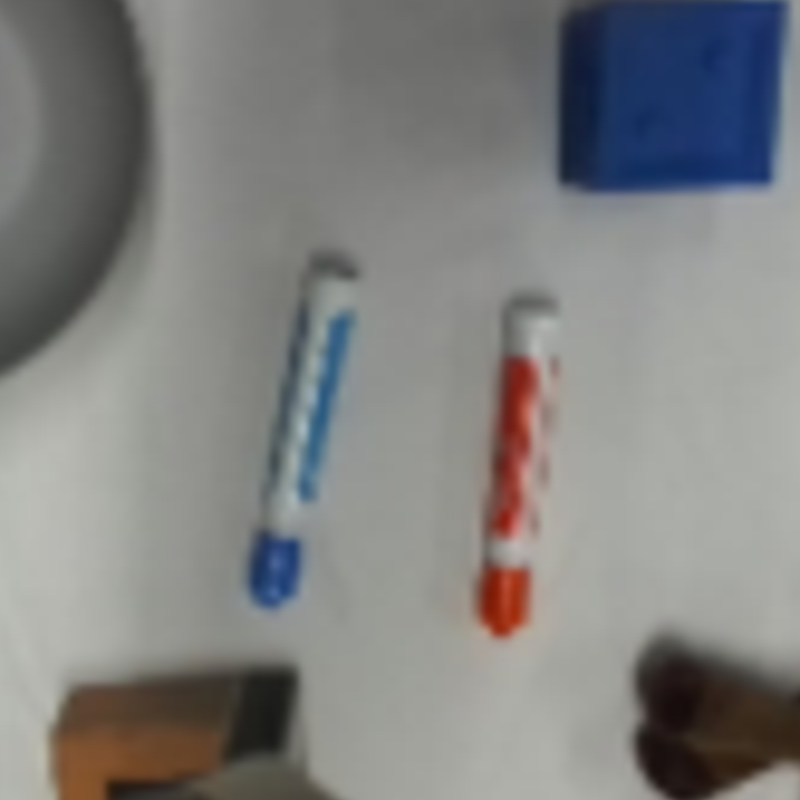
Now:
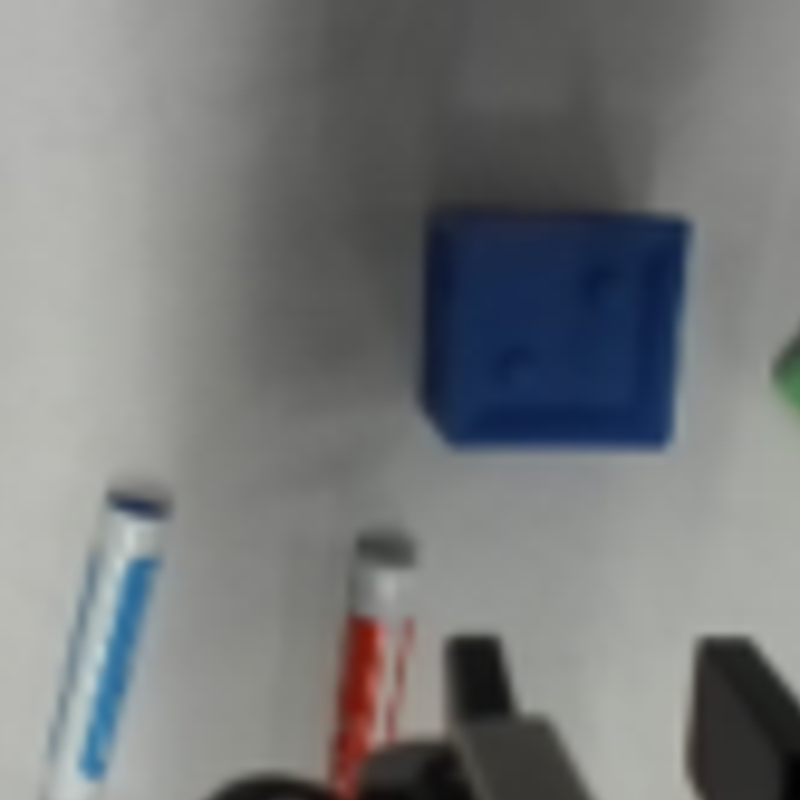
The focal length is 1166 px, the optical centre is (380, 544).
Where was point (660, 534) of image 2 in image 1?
[753, 284]
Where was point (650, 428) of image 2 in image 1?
[758, 171]
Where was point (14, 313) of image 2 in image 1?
[233, 118]
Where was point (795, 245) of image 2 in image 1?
out of view
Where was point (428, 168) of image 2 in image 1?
out of view
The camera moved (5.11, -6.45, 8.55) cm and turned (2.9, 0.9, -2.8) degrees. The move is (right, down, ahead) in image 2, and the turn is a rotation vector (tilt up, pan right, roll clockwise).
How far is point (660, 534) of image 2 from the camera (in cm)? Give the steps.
Same point in image 1: (753, 284)
Lens distortion: small
Corrected for the turn = (753, 284) rotated by (-2.9, -0.9, 2.8) degrees = (740, 364)
Shift in y = 364 - 534 = -170 px
Pixels from centre = 364 - 544 = -180 px
Depth = (focal length × move down - pixels from centre × move ahead) / shift = (1166 × (-6.45) - (-180) × 8.55) / (-170) = (-7520.7 - (-1539)) / (-170) = -5981.7 / (-170) = 35.2 cm
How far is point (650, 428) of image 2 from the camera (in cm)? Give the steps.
Same point in image 1: (758, 171)
Lens distortion: small
Corrected for the turn = (758, 171) rotated by (-2.9, -0.9, 2.8) degrees = (749, 255)
Shift in y = 255 - 428 = -173 px
Pixels from centre = 255 - 544 = -289 px
Depth = (focal length × move down - pixels from centre × move ahead) / shift = (1166 × (-6.45) - (-289) × 8.55) / (-173) = (-7520.7 - (-2470.95)) / (-173) = -5049.75 / (-173) = 29.2 cm
